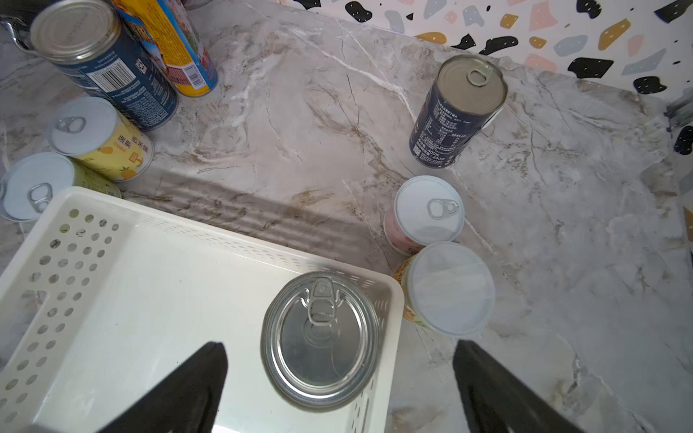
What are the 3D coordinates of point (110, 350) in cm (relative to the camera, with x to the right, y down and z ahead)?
(-24.9, 13.7, 26.3)

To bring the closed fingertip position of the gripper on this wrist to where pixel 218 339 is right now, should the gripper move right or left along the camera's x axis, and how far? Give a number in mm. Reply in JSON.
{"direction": "left", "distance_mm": 137}

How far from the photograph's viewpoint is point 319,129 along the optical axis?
357 millimetres

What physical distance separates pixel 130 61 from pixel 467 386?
1.365 ft

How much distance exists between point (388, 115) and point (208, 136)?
0.865 ft

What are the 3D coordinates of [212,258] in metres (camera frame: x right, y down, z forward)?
(-0.156, 0.049, 0.294)

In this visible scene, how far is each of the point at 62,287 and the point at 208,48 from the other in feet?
1.193

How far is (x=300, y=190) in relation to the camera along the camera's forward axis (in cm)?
32.7

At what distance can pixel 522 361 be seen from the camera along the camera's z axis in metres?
0.273

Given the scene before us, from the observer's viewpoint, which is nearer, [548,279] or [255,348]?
[255,348]

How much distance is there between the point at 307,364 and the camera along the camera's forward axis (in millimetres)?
170

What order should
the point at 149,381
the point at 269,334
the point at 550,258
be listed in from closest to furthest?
the point at 269,334 < the point at 149,381 < the point at 550,258

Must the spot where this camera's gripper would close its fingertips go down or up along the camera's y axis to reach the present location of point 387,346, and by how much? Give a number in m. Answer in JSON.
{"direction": "down", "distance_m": 0.049}

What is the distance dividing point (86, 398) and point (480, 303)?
39.7 cm

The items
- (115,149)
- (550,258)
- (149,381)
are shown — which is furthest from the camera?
(550,258)

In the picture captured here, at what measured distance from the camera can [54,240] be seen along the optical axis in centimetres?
22.7

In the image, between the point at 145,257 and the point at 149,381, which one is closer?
the point at 149,381

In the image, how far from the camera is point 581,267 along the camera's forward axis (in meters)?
0.307

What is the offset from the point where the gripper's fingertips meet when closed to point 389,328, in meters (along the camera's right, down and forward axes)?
(0.040, 0.038, 0.107)

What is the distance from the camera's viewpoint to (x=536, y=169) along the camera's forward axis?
0.348 meters

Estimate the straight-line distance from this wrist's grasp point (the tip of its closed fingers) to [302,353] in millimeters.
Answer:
92

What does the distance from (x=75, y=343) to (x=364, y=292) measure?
32.4 cm

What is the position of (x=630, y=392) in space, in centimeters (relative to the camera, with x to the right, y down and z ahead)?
(31.8, 18.2, 26.8)

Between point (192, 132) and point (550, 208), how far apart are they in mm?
509

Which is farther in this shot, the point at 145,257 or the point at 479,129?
the point at 145,257

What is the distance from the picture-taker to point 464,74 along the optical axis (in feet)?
0.851

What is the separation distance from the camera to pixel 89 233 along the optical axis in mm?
254
